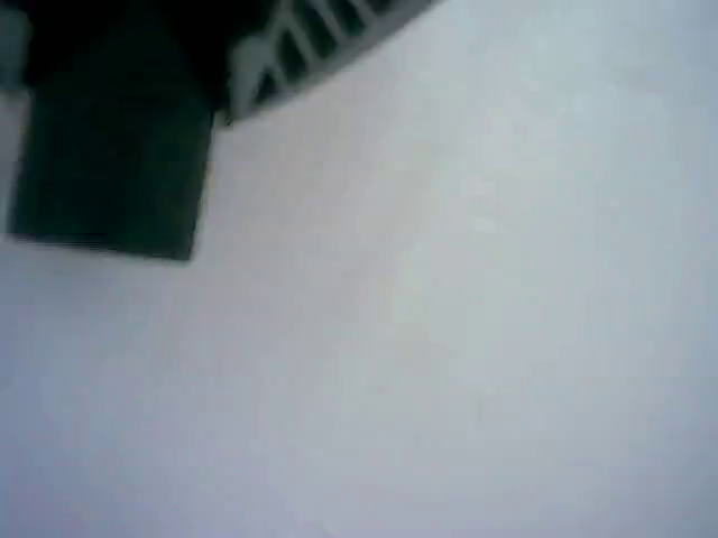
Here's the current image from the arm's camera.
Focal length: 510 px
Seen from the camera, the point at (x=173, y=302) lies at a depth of seventeen centimetres.
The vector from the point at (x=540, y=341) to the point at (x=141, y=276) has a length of thirteen centimetres.
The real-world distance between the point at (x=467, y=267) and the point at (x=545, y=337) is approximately three centimetres.
